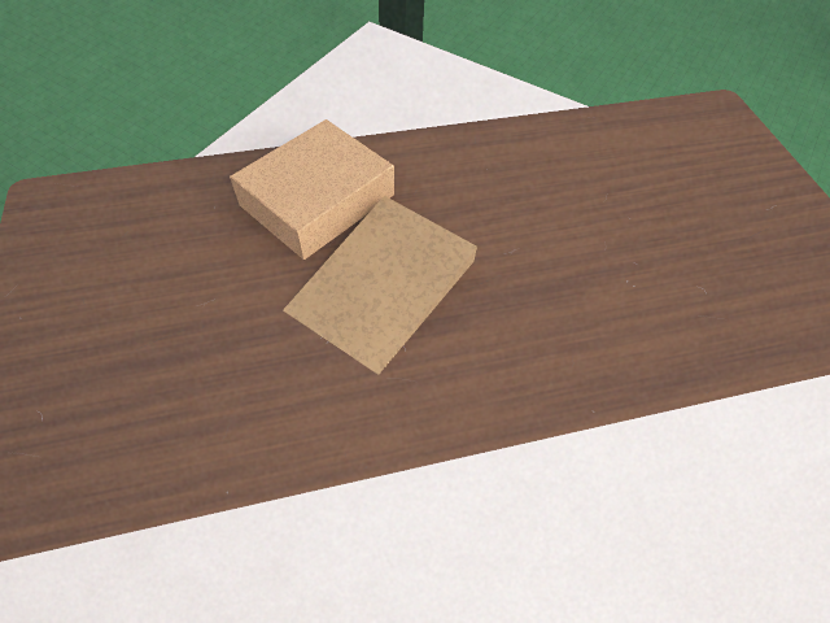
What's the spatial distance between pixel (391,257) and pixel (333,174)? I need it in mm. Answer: approximately 68 mm
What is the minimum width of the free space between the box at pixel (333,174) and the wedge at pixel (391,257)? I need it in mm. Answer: approximately 6 mm
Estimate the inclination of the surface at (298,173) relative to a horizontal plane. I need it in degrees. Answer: approximately 0°
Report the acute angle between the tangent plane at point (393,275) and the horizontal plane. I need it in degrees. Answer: approximately 8°
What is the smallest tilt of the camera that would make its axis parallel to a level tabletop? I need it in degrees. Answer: approximately 57°
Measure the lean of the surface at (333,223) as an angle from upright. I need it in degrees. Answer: approximately 0°
